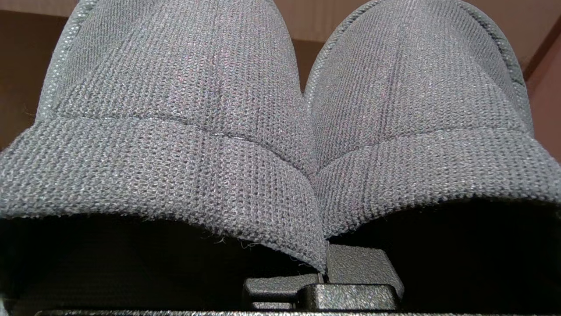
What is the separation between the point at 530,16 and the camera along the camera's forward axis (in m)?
0.498

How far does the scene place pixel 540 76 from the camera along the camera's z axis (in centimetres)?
54.3

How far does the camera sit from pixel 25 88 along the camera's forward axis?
737mm

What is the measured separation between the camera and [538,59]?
0.541 m

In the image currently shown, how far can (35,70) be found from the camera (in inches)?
29.97

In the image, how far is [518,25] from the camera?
50.9 cm

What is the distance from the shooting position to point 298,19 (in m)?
0.514
